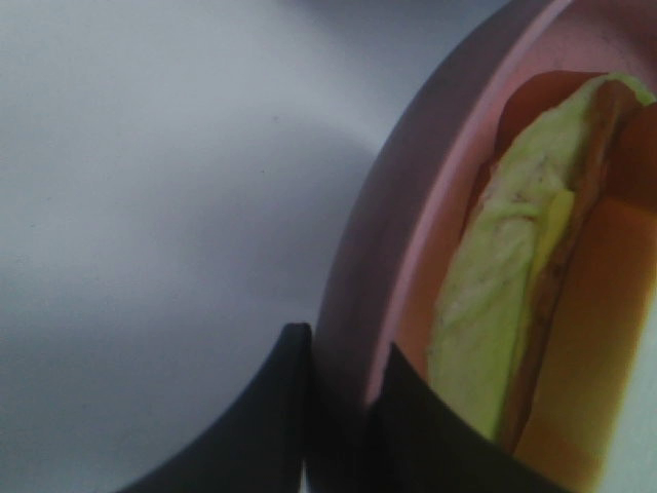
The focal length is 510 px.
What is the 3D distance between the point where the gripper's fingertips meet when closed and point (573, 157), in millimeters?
75

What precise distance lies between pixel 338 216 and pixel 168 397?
133 mm

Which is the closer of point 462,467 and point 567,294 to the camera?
point 462,467

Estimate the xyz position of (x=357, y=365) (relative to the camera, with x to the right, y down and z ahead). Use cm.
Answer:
(0.5, 2.3, 8.4)

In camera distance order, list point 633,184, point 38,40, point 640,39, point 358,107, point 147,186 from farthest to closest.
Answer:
point 358,107 → point 147,186 → point 38,40 → point 640,39 → point 633,184

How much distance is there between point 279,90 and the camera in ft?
0.862

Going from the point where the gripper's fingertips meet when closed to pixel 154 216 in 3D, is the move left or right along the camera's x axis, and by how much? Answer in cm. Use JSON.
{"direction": "left", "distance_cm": 7.9}

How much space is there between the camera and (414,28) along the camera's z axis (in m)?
0.315

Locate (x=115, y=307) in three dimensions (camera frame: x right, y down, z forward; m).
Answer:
(-0.095, 0.036, 0.229)

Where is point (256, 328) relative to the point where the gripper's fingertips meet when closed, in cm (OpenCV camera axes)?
(-4.0, 2.5, 16.0)

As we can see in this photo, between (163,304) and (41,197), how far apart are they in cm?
7.2

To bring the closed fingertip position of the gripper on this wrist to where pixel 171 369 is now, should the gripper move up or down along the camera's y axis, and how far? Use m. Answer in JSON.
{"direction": "down", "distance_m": 0.039}

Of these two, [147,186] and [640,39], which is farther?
[147,186]

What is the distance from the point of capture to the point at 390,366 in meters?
0.092

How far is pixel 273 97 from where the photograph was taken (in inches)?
10.27

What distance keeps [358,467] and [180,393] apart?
197 mm

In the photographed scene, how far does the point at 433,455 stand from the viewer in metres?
0.067

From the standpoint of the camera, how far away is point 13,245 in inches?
7.90

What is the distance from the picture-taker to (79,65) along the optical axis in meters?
0.205

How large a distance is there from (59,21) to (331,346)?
0.588 feet

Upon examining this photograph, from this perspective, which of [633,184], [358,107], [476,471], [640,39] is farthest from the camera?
[358,107]

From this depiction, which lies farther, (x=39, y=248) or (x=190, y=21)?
(x=190, y=21)

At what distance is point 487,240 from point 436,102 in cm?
4.0

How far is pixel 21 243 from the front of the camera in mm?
202

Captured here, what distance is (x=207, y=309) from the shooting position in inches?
10.20

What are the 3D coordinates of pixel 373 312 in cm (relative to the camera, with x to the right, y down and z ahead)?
(0.7, 1.4, 8.3)

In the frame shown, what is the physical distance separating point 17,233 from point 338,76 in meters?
0.174
